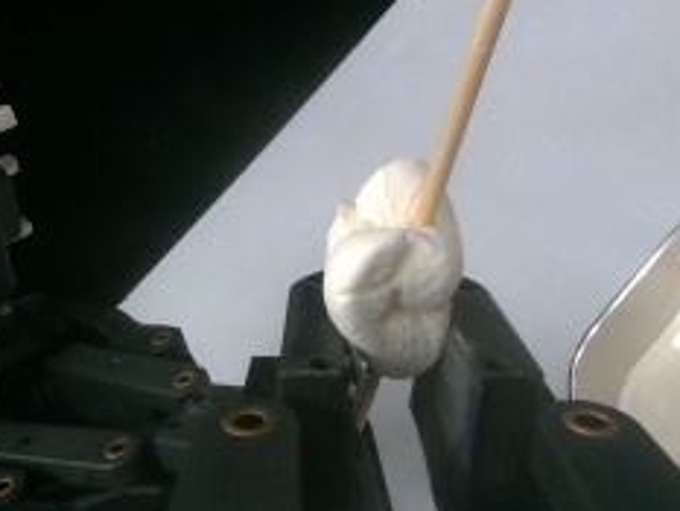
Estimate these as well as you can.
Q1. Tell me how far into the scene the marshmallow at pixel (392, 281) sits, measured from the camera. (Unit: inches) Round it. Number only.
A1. 3

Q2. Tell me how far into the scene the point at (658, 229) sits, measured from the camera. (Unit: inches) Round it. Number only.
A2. 9

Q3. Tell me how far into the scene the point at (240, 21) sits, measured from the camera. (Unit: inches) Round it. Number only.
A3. 38

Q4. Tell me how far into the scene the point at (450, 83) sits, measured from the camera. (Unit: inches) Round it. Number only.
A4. 14

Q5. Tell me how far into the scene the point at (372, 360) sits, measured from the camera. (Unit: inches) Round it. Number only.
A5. 3

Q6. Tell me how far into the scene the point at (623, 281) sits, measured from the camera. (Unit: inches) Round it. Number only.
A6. 8

